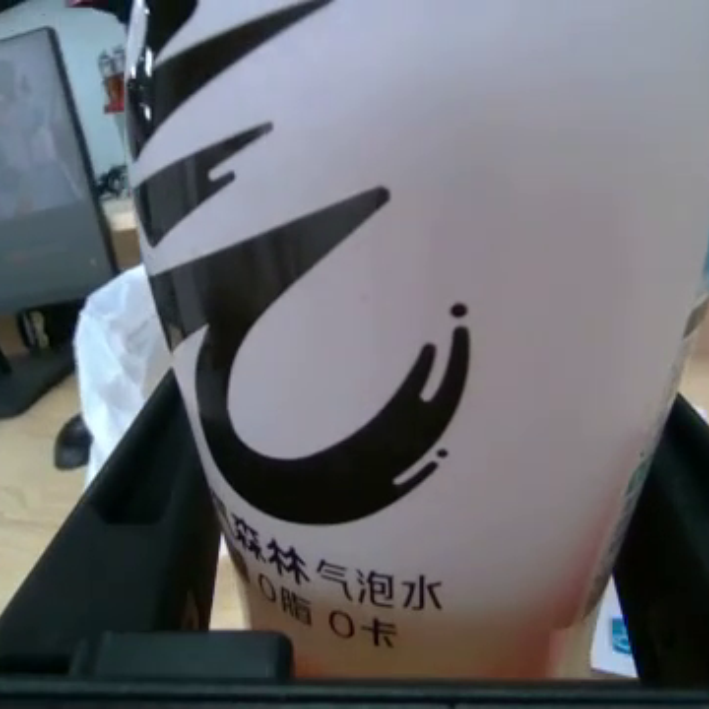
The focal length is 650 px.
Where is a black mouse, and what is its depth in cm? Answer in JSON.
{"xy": [65, 450], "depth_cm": 59.1}
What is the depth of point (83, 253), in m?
0.731
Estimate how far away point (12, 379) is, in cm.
83.5
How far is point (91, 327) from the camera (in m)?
0.525
